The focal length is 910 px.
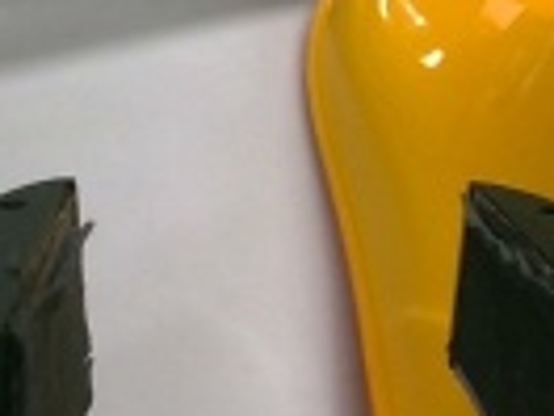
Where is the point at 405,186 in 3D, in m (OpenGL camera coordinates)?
(0.026, 0.004, -0.192)

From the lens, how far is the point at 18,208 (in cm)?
9.9

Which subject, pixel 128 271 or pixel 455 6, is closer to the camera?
pixel 128 271

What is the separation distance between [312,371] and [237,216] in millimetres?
39

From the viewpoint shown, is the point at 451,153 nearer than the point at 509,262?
No

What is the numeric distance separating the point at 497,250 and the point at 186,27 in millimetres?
145

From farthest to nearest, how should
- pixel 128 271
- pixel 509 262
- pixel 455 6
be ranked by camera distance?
pixel 455 6
pixel 128 271
pixel 509 262

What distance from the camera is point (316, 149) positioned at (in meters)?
0.220

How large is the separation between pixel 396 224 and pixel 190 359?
50mm

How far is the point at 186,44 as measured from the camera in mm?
226

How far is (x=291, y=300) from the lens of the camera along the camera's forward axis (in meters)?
0.192

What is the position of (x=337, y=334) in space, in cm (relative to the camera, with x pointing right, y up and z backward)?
(1.2, -2.6, -19.1)

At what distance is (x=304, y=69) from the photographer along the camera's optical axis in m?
0.235

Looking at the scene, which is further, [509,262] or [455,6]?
[455,6]

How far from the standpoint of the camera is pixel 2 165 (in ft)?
0.609

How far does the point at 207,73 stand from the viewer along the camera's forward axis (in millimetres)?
223

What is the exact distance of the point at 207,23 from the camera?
0.765 ft

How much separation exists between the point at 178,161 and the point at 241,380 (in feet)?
0.175

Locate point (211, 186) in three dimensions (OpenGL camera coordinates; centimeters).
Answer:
(-1.5, 0.4, -20.2)

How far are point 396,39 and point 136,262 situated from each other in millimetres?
79

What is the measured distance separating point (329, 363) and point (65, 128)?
76 mm

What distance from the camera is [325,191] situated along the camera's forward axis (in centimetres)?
21.3

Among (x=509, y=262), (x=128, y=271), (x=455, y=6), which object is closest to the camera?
(x=509, y=262)
